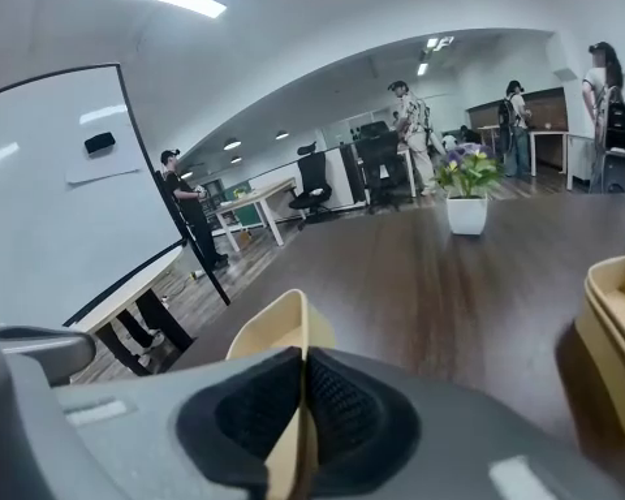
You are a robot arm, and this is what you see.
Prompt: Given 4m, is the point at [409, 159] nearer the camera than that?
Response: yes

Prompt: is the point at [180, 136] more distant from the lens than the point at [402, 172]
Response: yes

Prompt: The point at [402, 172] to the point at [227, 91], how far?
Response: Straight-line distance, the point at [402, 172] to the point at [227, 91]: 3.09m.

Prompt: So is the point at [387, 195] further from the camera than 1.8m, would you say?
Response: yes

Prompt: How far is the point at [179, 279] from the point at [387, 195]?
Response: The distance from the point at [179, 279] to the point at [387, 195] is 3.64m.

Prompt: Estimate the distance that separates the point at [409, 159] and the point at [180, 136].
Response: The point at [409, 159] and the point at [180, 136] sit about 4.39m from each other.

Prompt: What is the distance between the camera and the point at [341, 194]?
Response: From the viewpoint of this photo, the point at [341, 194] is 2.94m away.

